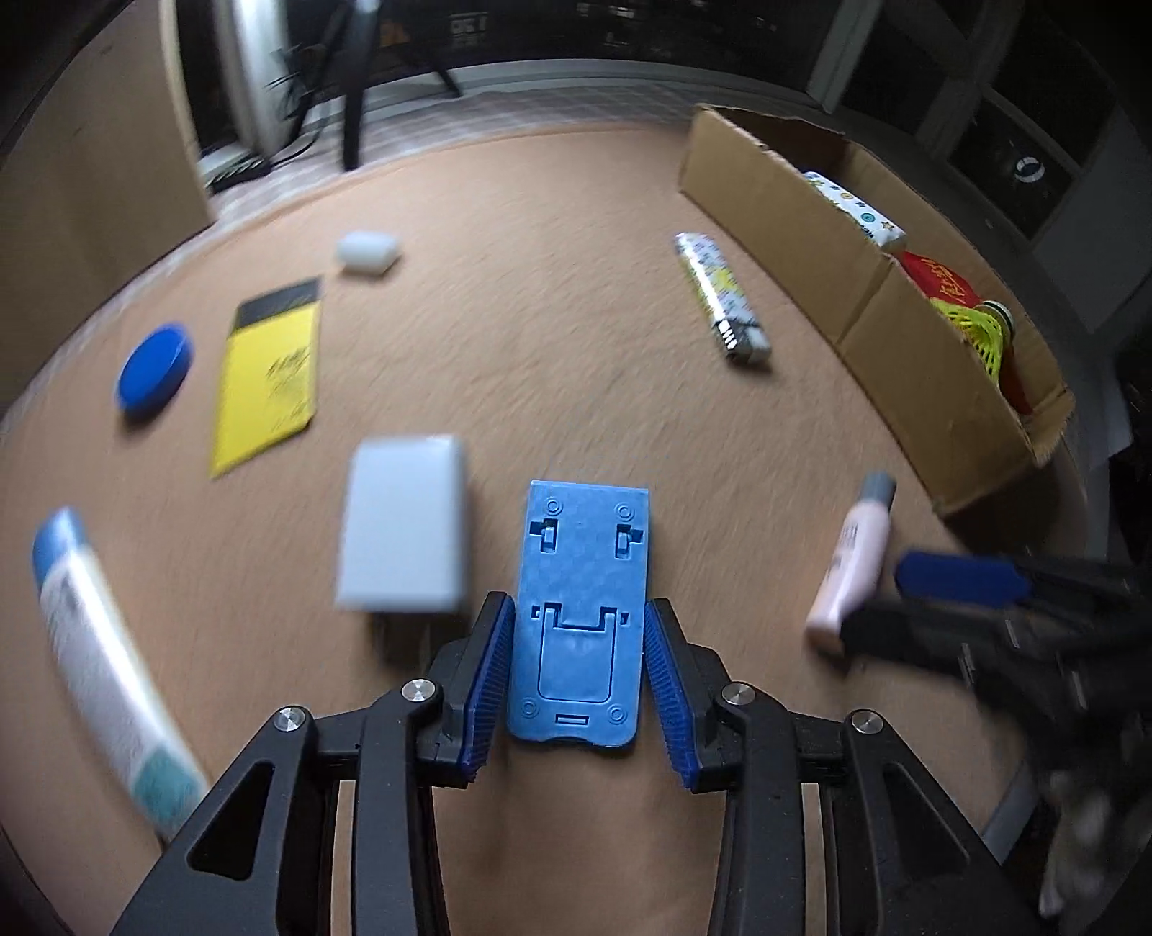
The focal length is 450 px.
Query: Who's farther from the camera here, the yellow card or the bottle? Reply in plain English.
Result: For the yellow card versus the bottle, the deeper object is the yellow card.
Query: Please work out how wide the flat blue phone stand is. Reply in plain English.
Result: To grasp the flat blue phone stand, the gripper must open about 0.035 m.
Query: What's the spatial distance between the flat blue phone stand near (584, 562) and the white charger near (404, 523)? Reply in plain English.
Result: The Euclidean distance from the flat blue phone stand to the white charger measures 0.051 m.
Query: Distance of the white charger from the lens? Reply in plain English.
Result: From the viewpoint of this photo, the white charger is 0.116 m away.
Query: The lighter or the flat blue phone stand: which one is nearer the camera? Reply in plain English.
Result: When the lighter and the flat blue phone stand are compared by distance to the camera, the closer is the flat blue phone stand.
